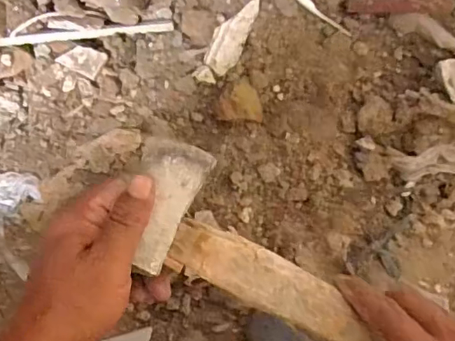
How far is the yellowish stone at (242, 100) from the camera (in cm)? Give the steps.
Endpoints: (216, 104), (262, 104)
Actual span ≈ 4.5 cm
Span in the image = 262 − 216 = 46 px
Focal length ≈ 550 px
Depth = focal length × actual span ÷ span in the image = 550 × 4.5 ÷ 46 = 53.8 cm
